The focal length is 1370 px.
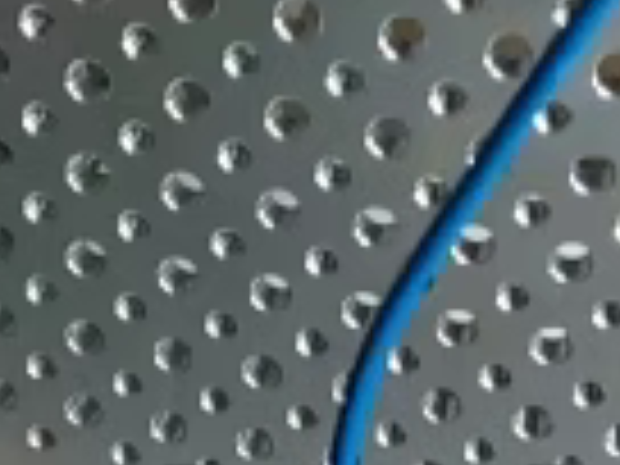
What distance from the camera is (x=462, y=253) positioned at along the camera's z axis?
10.95 inches

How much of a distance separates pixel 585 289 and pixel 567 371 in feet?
0.066

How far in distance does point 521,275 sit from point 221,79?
71 mm

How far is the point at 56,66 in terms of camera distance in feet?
0.896

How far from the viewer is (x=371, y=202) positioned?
27.4cm

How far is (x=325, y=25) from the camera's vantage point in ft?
0.851

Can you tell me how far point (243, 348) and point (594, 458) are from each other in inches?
3.15

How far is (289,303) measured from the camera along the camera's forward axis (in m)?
0.288

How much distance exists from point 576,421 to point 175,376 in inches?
3.47

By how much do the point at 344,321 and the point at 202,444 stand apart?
0.158 feet

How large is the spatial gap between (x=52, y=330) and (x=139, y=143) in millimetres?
50

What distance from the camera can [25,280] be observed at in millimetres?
298

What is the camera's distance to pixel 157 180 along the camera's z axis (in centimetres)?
28.1

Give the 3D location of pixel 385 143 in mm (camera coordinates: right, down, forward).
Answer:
(15, -17, 271)

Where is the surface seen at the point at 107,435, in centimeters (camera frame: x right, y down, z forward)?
(-4.7, 4.7, 31.4)

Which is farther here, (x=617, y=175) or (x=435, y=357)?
(x=435, y=357)

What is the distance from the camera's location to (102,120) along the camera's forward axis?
0.277 m

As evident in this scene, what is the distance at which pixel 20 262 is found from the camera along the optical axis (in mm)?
296

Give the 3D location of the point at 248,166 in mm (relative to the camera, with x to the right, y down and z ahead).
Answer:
(-12, -13, 276)
